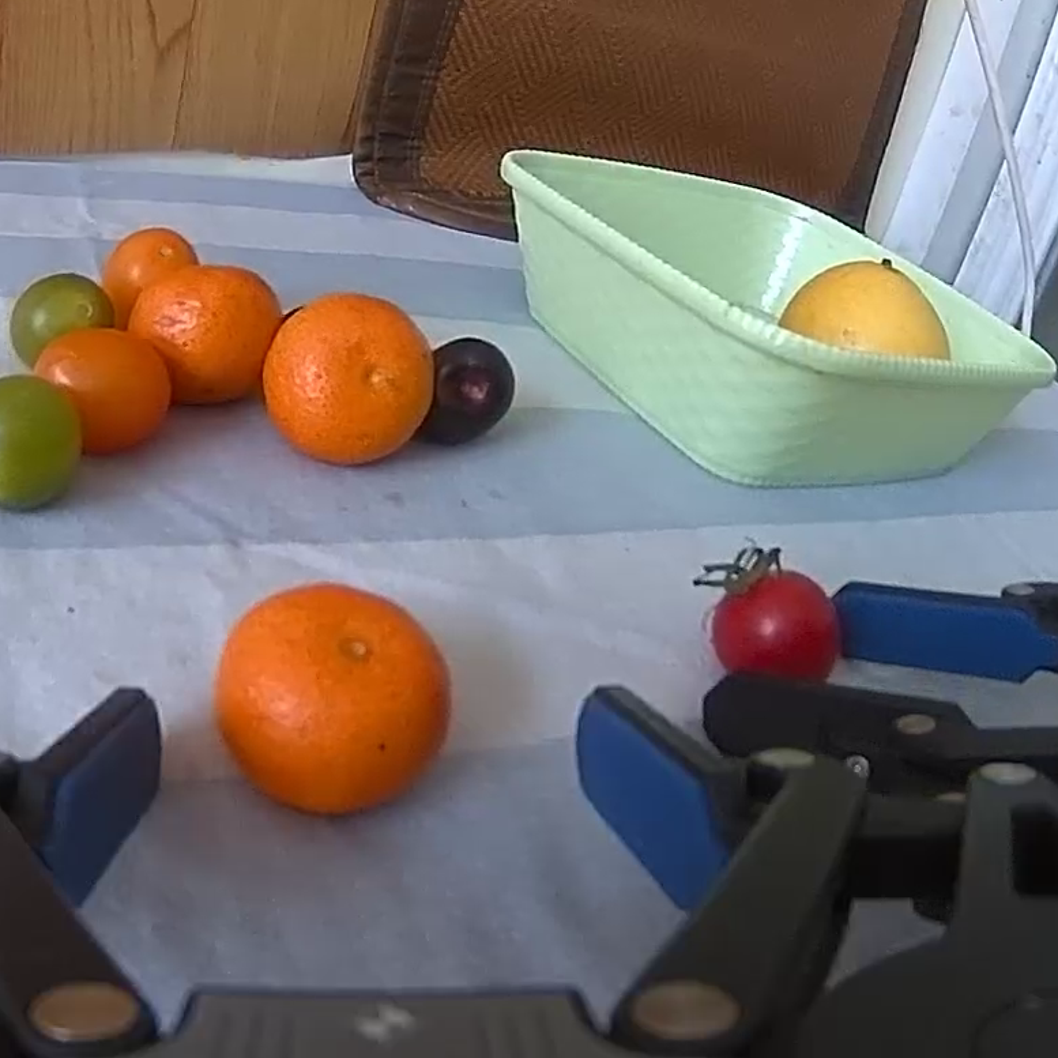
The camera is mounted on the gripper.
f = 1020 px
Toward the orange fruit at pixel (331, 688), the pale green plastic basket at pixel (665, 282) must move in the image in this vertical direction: down.
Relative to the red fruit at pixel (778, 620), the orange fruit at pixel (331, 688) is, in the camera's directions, 3.5 in to the left, 0.1 in down and 1.8 in back.
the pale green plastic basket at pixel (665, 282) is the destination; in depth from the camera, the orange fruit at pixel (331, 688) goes farther
